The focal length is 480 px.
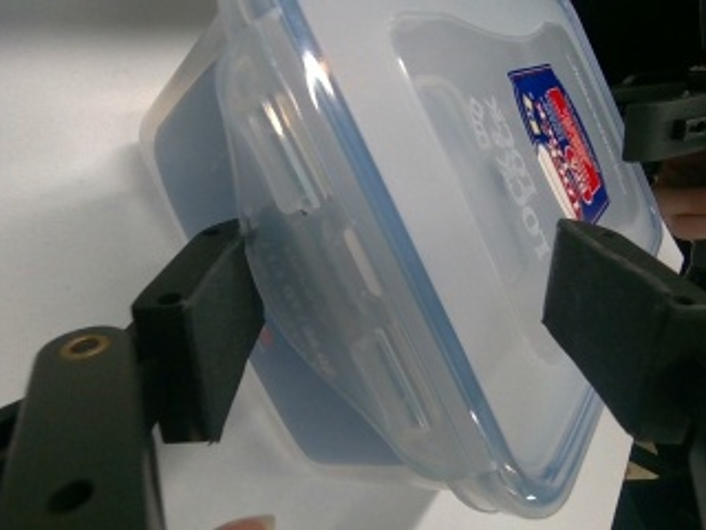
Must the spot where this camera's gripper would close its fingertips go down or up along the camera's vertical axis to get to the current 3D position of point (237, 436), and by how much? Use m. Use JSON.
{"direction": "down", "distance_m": 0.037}

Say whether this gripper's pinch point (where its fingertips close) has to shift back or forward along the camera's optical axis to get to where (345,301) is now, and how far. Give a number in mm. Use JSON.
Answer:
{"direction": "back", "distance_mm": 28}

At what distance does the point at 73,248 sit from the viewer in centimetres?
11.2

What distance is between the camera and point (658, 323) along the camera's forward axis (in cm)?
7.1

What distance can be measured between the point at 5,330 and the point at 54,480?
0.224ft

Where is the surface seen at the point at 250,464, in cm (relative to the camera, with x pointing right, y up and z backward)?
(-2.6, -5.1, -12.2)

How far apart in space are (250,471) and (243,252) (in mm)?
64

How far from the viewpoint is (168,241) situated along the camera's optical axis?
129 mm

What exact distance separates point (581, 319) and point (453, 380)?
3.1 cm

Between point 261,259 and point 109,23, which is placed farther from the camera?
point 109,23

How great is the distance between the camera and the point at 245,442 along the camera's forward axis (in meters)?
0.123

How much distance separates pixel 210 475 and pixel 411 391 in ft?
0.197

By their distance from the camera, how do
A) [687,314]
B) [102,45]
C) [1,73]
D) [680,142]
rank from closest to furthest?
1. [687,314]
2. [1,73]
3. [102,45]
4. [680,142]

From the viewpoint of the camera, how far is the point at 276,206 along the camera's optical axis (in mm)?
85

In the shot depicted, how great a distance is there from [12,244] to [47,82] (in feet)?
0.148

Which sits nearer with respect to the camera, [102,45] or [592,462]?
[102,45]

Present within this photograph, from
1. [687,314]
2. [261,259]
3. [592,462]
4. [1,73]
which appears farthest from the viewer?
[592,462]

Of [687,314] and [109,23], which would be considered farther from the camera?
[109,23]

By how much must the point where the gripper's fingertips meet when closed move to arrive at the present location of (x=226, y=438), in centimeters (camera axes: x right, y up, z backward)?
(-4.6, -3.7, -0.8)

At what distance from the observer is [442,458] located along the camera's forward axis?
0.086 meters

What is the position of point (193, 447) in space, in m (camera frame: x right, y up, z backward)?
(-0.038, -0.043, -0.114)

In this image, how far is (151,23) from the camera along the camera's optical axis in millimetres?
150

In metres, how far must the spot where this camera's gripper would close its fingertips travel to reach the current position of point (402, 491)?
0.077

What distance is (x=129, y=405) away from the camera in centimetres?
5.4

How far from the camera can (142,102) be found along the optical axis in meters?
0.138

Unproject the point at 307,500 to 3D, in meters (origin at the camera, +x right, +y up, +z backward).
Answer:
(-0.012, -0.063, -0.129)

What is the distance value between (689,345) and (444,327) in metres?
0.037
